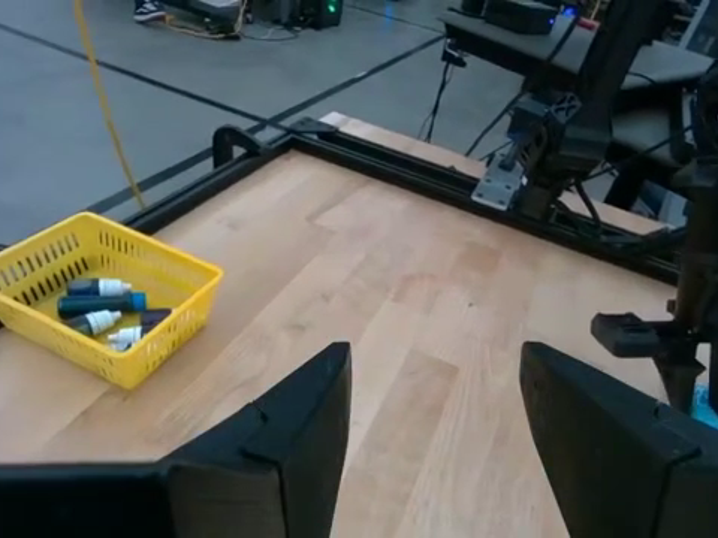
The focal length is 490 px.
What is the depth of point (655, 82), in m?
0.997
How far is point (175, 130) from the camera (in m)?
2.456
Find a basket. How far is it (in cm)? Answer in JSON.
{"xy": [89, 247], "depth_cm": 43.4}
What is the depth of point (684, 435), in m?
0.065
